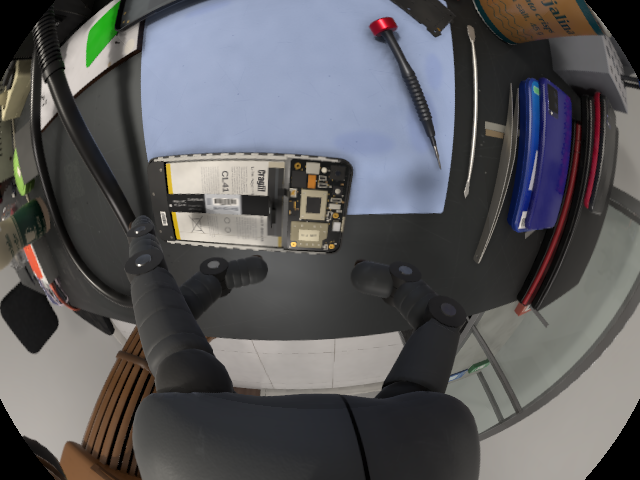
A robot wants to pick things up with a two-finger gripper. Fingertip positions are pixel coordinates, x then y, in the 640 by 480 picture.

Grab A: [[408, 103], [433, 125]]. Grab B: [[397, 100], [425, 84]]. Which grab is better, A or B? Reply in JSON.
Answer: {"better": "B", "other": "finger_hits_object"}

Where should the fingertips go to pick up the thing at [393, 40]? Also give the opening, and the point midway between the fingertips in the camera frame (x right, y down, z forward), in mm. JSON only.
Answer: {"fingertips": [[395, 104], [430, 90]], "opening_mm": 32, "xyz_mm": [64, -98, 115]}

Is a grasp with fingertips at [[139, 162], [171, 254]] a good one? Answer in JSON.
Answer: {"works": false, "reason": "slips"}

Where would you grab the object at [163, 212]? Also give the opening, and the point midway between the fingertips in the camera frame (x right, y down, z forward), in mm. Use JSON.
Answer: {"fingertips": [[238, 140], [242, 254]], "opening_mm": 90, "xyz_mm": [-59, -27, 147]}

